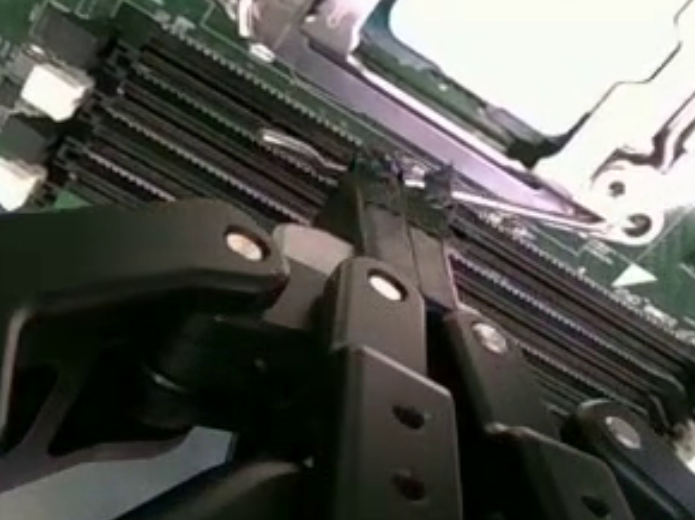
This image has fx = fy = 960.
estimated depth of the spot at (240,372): 11.0 centimetres
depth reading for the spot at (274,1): 15.9 centimetres
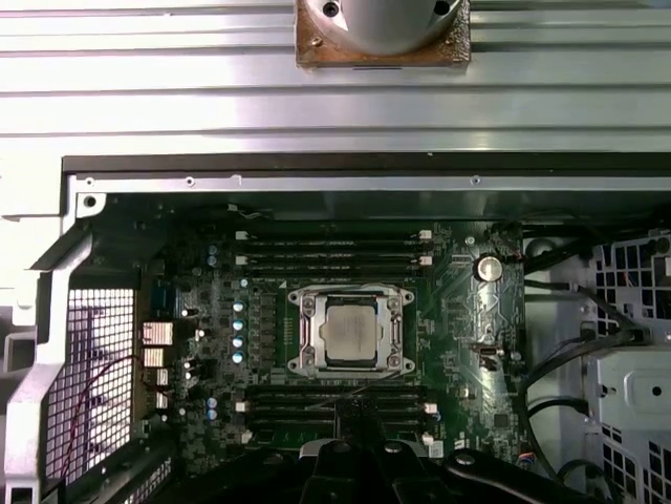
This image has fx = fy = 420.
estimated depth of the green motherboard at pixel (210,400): 33.1 centimetres
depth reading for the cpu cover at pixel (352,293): 33.8 centimetres
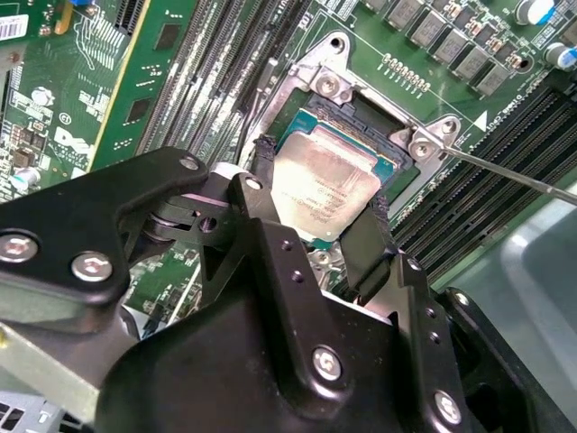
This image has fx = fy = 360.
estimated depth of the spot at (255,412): 5.5 centimetres
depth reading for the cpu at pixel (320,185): 14.2 centimetres
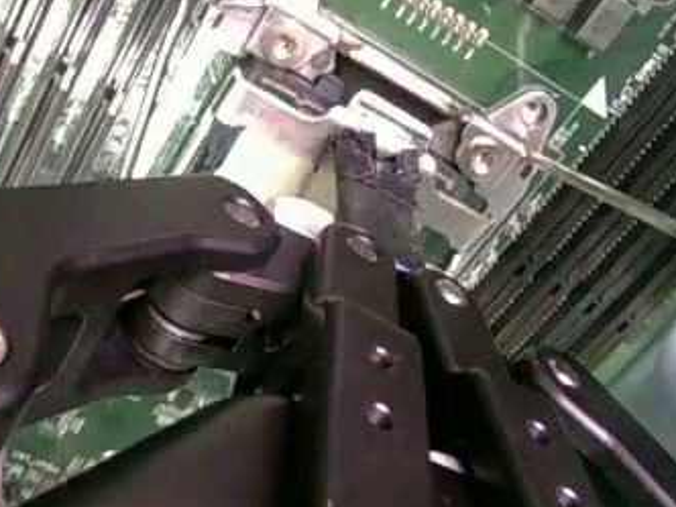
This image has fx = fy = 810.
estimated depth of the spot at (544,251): 18.0 centimetres
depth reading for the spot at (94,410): 20.1 centimetres
